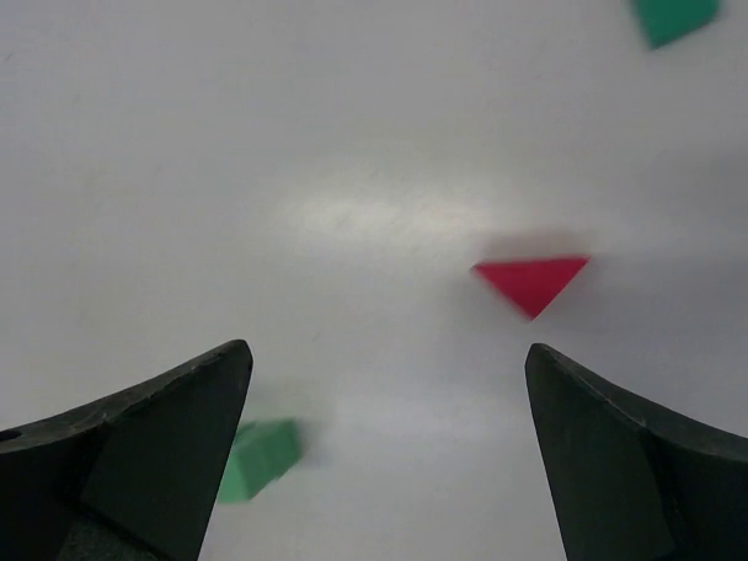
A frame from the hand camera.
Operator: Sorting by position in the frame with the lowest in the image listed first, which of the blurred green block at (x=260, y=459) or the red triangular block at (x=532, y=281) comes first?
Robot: the blurred green block
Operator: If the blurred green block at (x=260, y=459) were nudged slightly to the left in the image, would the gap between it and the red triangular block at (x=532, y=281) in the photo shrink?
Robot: no
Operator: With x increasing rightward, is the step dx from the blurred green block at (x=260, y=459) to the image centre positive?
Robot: yes
